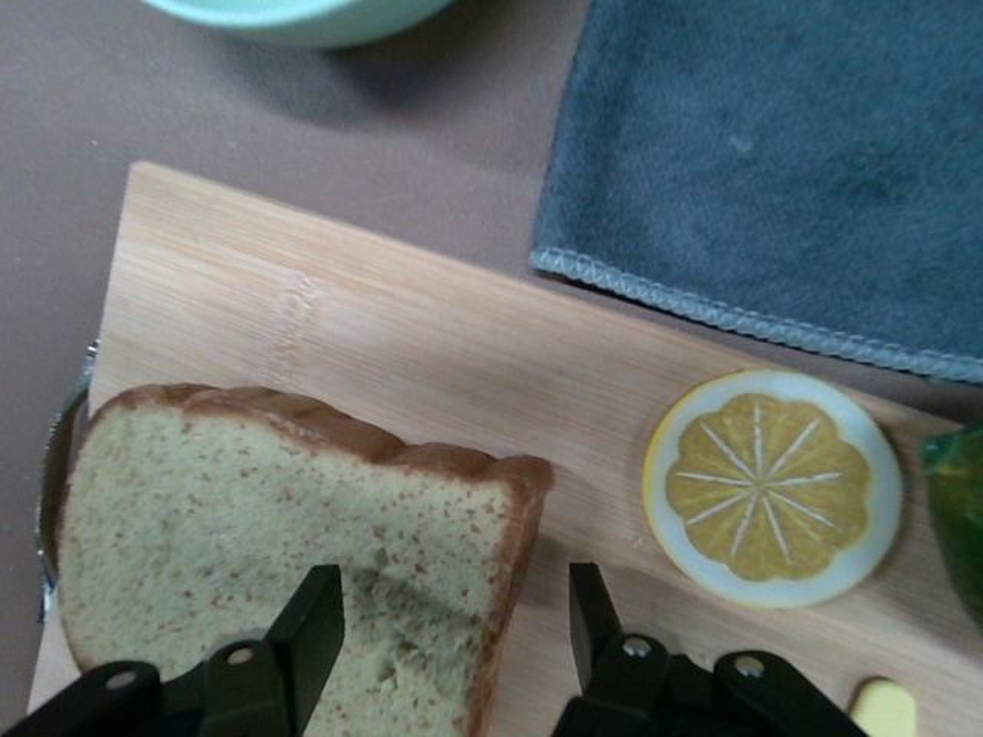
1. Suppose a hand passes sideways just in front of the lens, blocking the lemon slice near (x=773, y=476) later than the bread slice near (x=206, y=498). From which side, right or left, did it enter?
left
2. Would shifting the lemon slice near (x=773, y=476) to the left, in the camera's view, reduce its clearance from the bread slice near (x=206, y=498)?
yes
